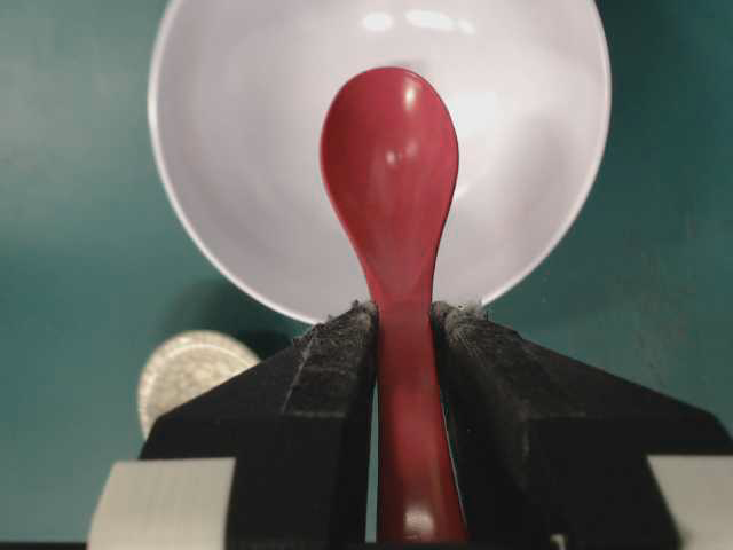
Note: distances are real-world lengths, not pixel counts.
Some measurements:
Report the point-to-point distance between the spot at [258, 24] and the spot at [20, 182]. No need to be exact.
14 centimetres
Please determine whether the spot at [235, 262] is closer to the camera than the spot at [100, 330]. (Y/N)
Y
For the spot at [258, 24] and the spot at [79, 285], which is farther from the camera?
the spot at [79, 285]
